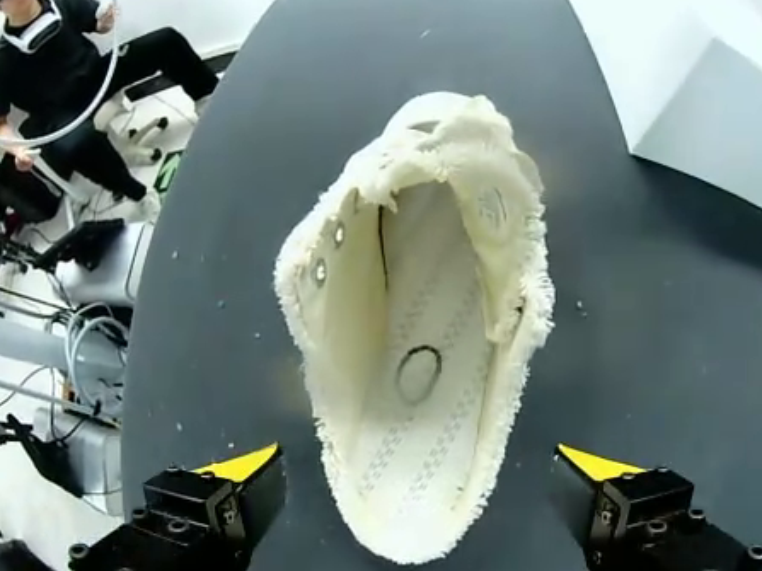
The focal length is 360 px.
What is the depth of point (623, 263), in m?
0.218
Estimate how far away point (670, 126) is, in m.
0.196
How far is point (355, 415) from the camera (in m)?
0.170
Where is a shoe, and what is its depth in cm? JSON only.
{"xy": [420, 316], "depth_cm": 19.9}
